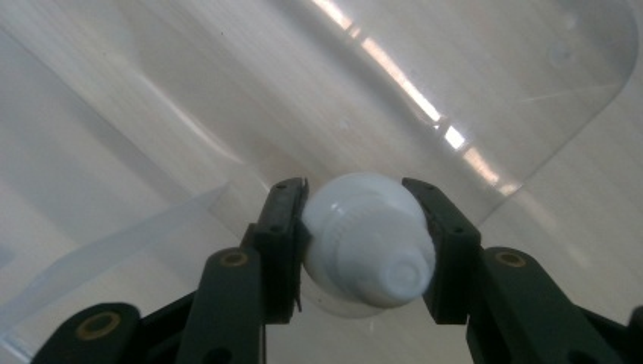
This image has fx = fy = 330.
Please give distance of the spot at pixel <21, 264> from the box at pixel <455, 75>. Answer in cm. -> The box at pixel <455, 75> lies at a distance from the spot at pixel <21, 264> of about 21.8 centimeters.
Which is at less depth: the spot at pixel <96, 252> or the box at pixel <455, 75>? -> Of the spot at pixel <96, 252> and the box at pixel <455, 75>, the camera is closer to the box at pixel <455, 75>.
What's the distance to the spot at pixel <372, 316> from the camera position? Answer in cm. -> The spot at pixel <372, 316> has a depth from the camera of 15.5 centimeters.
